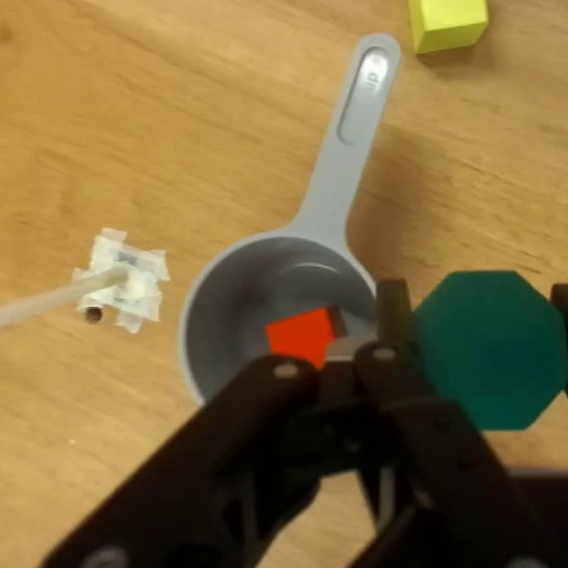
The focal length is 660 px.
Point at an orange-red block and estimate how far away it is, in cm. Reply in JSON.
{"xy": [303, 337], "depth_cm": 27.7}
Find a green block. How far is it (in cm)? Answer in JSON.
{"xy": [491, 348], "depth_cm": 15.3}
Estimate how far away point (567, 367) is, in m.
0.155
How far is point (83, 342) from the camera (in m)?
0.330
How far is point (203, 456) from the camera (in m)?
0.096
